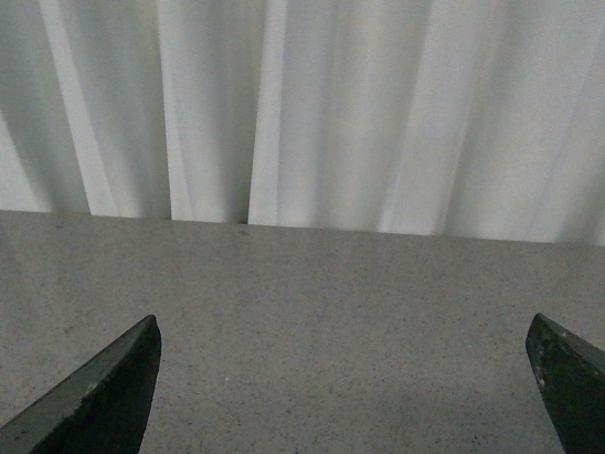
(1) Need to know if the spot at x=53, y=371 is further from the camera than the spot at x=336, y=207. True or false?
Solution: False
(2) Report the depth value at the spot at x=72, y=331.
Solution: About 472 mm from the camera.
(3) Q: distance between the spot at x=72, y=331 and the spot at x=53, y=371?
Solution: 57 mm
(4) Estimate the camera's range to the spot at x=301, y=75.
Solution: Its depth is about 552 mm.
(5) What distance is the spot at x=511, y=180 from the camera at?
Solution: Maybe 617 mm.
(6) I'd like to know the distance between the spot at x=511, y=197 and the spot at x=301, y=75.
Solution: Close to 343 mm.
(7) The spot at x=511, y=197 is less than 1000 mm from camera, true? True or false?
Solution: True
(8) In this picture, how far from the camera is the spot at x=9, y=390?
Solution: 402 mm from the camera.
